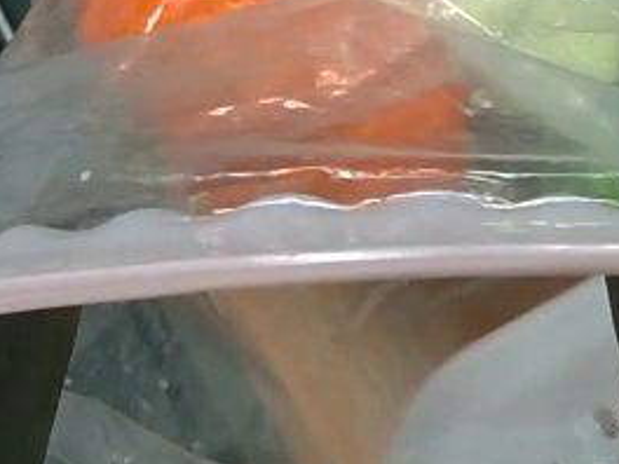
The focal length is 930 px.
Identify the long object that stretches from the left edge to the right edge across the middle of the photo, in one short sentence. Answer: It is a pale strip with a wavy upper edge, running along clear plastic.
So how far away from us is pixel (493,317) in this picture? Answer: 11.3 in.
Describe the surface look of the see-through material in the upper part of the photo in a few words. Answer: Shiny and wrinkled
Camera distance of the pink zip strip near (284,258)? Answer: 4.0 in.
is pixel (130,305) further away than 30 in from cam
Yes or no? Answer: No.
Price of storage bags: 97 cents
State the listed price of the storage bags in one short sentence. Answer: The storage bags are priced at 97 cents.
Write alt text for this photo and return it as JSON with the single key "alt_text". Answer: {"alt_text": "Close-up of clear plastic with a pale strip across it and blurry orange and green shapes behind."}
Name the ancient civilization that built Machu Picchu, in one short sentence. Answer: Machu Picchu was built by the Inca.
